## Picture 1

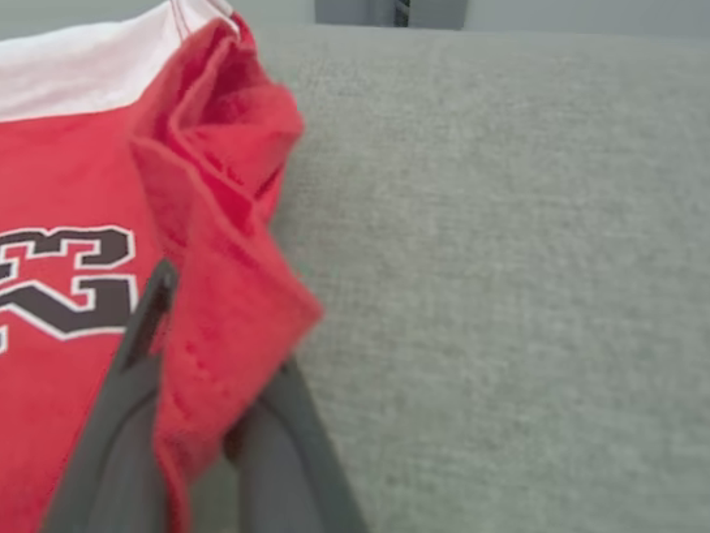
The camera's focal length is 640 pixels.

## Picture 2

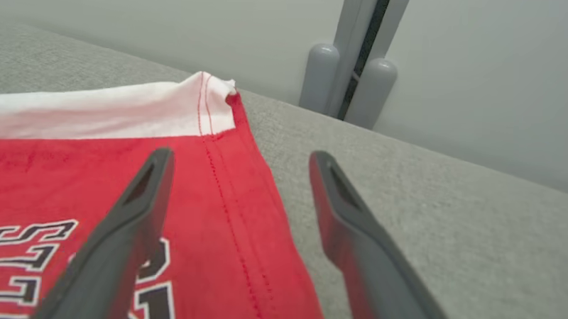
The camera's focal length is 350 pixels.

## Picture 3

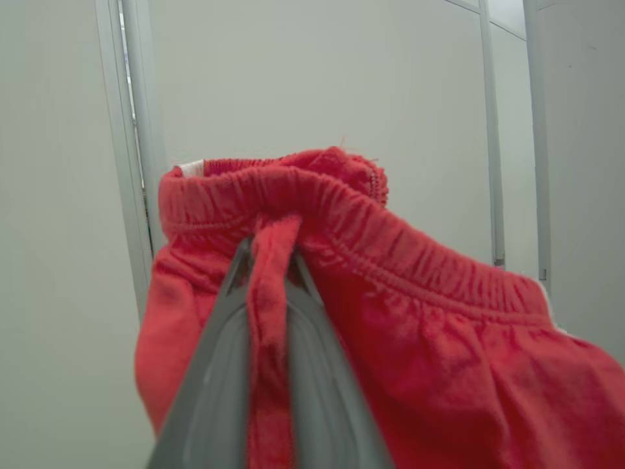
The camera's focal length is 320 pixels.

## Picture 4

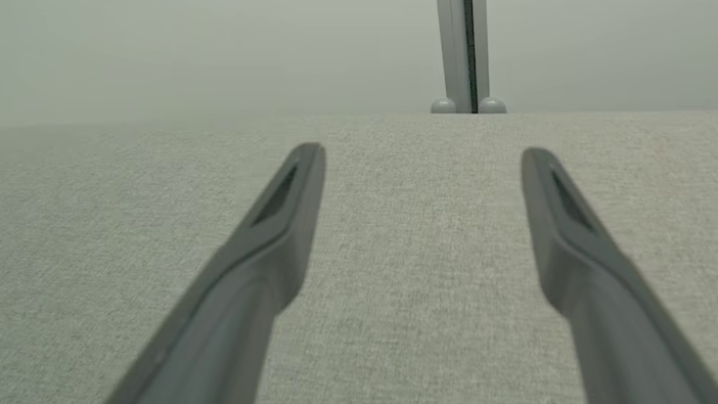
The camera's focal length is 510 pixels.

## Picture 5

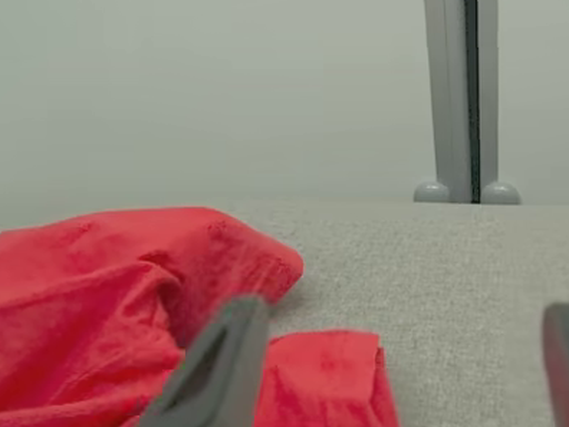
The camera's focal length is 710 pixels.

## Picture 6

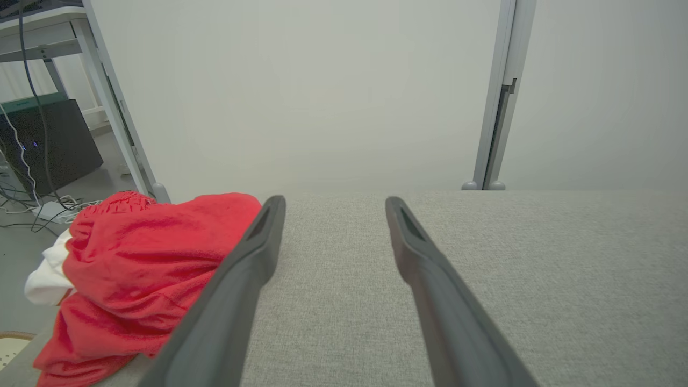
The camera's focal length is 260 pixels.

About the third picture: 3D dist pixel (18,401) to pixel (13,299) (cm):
12.6
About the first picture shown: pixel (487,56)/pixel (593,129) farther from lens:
pixel (487,56)
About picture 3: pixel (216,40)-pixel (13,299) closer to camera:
pixel (13,299)
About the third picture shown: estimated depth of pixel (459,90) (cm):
91.2
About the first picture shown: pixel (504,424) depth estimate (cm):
11.5
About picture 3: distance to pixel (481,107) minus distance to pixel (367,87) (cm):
28.6
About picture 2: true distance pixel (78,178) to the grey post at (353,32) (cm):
36.7
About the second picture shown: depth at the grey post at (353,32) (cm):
41.3
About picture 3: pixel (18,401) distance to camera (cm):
34.2
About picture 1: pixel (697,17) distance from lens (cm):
46.1
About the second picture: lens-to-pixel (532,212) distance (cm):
17.0
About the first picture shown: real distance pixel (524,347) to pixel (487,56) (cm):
10.8
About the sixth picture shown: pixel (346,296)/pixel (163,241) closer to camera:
pixel (163,241)
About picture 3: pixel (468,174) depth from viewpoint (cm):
95.9
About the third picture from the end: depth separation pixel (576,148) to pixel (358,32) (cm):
35.1
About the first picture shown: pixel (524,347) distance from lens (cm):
12.5
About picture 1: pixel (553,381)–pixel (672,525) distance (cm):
2.7
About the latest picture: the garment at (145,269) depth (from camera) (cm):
18.8
